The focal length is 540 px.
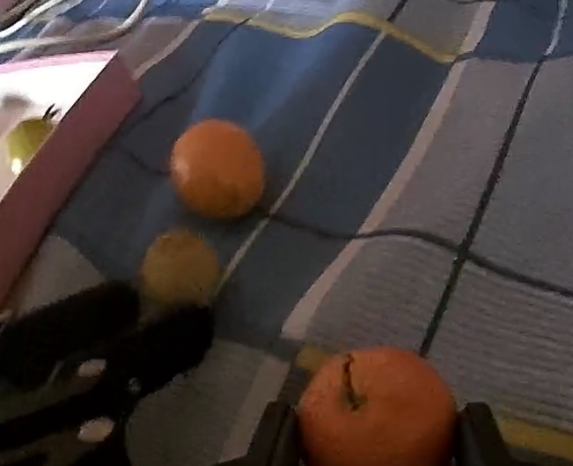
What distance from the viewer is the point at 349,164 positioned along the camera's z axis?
201 millimetres

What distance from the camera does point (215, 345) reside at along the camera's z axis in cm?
16.6

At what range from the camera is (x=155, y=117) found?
0.833 ft

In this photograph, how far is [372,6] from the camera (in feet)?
0.814

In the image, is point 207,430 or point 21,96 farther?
point 21,96

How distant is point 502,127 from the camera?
0.188 metres

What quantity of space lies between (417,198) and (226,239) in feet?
0.227

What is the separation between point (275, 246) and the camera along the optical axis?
0.611ft

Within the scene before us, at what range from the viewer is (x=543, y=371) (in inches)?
5.29

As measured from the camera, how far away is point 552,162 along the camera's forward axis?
17.2 centimetres

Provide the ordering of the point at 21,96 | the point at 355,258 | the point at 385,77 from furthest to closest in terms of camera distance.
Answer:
the point at 21,96, the point at 385,77, the point at 355,258

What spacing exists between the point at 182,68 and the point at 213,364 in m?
0.175

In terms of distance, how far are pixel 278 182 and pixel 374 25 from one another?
97 mm

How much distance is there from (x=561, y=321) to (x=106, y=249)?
0.542 feet

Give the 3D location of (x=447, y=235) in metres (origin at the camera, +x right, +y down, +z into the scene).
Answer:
(0.050, 0.001, 0.165)

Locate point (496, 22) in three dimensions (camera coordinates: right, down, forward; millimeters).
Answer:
(98, -104, 236)

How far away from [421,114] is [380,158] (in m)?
0.029

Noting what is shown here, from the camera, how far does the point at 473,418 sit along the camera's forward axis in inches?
4.09

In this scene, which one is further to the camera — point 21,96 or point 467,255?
point 21,96

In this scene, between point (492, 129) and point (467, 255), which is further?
point (492, 129)

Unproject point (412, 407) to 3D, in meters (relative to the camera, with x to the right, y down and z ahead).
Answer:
(0.026, 0.037, 0.110)

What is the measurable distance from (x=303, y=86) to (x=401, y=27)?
57 millimetres

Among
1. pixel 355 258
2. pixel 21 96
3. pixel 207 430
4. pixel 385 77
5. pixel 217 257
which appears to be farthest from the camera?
pixel 21 96
